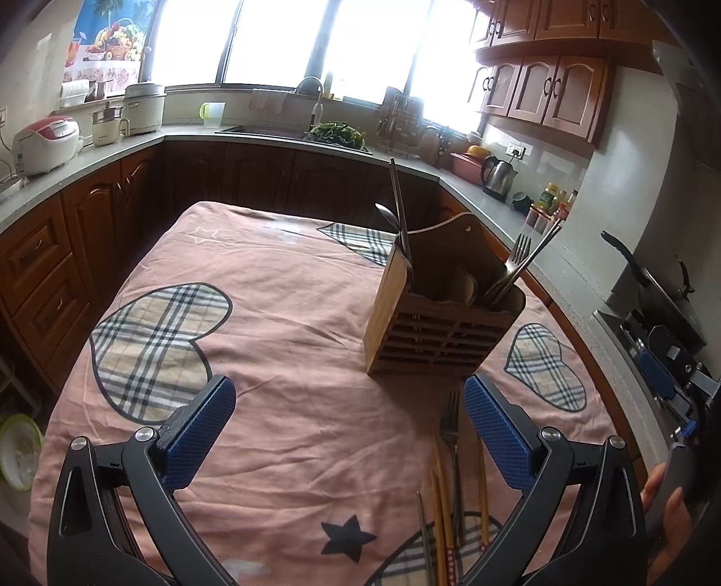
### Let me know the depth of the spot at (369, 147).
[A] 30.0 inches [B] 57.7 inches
B

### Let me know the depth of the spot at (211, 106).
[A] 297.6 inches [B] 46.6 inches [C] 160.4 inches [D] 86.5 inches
B

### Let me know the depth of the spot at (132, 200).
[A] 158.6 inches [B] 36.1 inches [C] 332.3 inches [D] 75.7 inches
B

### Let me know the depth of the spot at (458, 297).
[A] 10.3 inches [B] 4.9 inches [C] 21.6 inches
A

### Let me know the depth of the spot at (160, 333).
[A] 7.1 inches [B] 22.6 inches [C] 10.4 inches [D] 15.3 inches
C

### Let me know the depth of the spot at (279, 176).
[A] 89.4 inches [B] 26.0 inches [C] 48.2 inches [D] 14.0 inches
C

